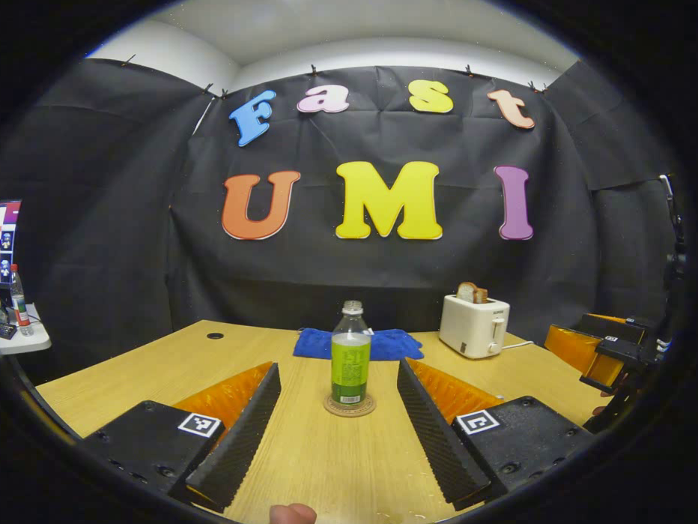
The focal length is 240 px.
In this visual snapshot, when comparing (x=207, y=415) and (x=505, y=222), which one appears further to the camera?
(x=505, y=222)

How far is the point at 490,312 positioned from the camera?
454 mm

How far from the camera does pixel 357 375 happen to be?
29.6cm

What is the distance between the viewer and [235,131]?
799mm

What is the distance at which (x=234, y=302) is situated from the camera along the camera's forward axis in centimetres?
71.0

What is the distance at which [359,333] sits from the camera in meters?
0.30

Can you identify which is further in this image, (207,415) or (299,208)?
(299,208)

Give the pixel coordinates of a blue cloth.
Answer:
(314,342)

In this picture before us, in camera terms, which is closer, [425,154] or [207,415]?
[207,415]

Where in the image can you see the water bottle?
(350, 364)

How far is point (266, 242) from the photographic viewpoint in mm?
701

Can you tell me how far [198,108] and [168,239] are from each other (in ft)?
2.62

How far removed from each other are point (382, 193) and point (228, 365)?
2.117 ft

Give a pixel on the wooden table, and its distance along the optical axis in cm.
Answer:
(172, 360), 37.0 cm

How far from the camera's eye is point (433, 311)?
0.67 meters

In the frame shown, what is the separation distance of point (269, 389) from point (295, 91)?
1193 mm

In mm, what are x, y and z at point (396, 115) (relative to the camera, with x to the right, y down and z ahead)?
(177, -588, 677)

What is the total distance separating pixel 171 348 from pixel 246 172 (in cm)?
69.8

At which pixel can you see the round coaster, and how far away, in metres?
(350, 412), 0.290 metres

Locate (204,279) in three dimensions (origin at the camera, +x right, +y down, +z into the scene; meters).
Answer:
(-0.507, 0.071, 0.720)

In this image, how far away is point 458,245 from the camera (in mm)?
647

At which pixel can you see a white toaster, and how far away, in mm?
(473,325), 469 mm
